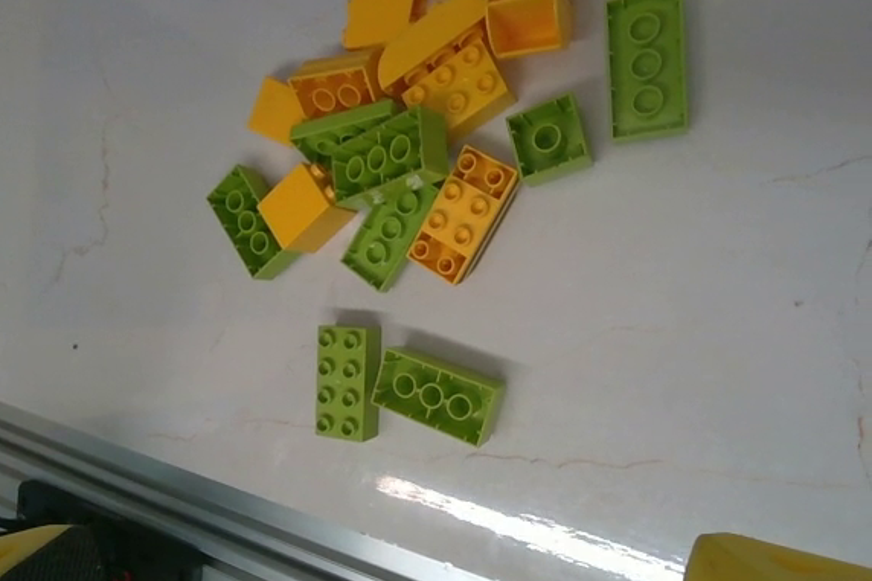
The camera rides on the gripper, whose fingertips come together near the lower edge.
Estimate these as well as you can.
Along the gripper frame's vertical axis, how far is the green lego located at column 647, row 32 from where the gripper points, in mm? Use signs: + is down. -78
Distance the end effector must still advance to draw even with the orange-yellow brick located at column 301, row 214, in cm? 25.6
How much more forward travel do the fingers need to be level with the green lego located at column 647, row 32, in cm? 23.2
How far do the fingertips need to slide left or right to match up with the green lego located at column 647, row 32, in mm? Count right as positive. +115
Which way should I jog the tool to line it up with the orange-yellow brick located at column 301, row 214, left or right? left
